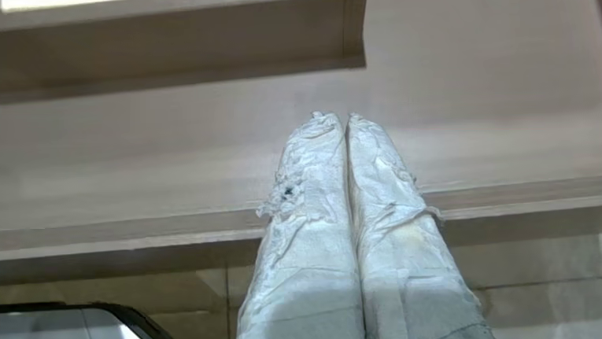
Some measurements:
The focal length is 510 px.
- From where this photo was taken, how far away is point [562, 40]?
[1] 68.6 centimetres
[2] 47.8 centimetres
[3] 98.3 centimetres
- 2
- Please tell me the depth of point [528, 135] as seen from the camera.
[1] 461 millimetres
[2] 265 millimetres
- 1
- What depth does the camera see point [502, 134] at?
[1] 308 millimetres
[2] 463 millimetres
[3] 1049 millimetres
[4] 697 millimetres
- 2
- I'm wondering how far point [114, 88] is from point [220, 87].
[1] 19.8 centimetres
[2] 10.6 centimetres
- 2
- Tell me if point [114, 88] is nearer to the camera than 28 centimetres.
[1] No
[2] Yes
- 1
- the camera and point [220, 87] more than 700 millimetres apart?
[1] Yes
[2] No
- 2
